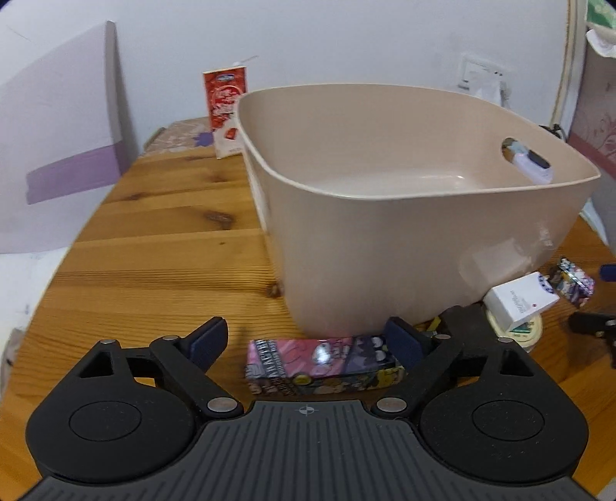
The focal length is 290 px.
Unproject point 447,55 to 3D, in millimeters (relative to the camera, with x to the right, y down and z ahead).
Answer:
(322, -455, 491)

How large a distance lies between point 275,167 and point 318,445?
10.26 inches

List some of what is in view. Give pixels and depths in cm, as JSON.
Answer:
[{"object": "red carton", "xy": [225, 112], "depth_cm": 34.7}, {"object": "pink box", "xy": [323, 364], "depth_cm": 14.7}, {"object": "beige tub", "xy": [404, 216], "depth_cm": 9.6}, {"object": "tabletop", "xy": [162, 247], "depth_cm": 25.2}]

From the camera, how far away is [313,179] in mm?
300

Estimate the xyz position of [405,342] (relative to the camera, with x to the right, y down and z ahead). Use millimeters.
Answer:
(42, 38, 114)

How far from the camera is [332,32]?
0.464m

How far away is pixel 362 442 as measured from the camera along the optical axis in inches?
1.93

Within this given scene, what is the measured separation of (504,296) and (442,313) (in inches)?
1.97

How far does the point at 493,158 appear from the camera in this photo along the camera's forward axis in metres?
0.285

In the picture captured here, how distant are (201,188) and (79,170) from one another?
450 millimetres

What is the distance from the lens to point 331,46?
1.592 feet

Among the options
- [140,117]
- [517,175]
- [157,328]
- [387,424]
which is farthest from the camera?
[140,117]

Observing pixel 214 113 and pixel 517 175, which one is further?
pixel 214 113

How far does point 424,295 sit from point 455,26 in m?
0.673

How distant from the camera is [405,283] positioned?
0.423 feet

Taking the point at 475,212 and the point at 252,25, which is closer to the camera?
the point at 475,212

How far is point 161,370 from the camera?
0.254ft

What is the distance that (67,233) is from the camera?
0.579m
